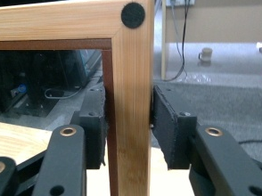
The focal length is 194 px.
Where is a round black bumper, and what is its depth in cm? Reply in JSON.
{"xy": [132, 15], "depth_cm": 7.7}
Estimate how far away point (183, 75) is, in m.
1.62
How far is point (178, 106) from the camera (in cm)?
7.9
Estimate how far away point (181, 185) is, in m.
0.29
